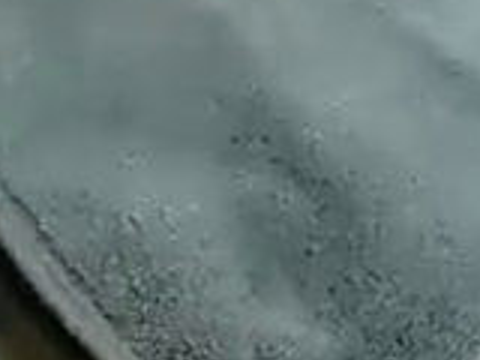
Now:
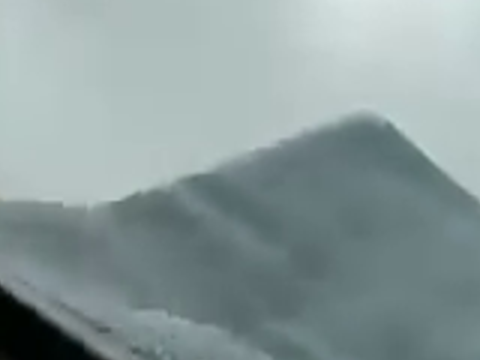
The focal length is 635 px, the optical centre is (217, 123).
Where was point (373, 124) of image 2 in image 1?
out of view
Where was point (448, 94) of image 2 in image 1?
out of view
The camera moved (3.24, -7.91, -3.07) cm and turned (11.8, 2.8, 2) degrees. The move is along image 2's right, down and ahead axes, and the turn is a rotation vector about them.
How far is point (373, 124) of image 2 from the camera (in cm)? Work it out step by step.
Same point in image 1: out of view, so can't triangulate
Depth ≈ 40.5 cm
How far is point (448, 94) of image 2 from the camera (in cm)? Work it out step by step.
Same point in image 1: out of view, so can't triangulate
Depth ≈ 52.8 cm
